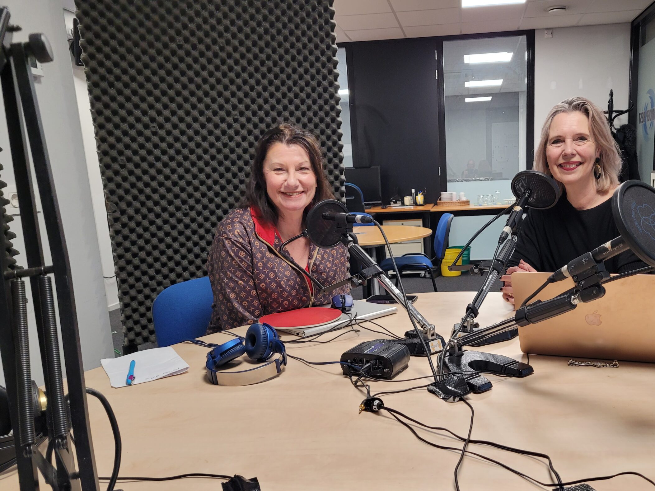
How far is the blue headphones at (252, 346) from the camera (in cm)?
124.8
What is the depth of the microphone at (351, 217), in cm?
143.8
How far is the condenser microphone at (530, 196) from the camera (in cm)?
140.3
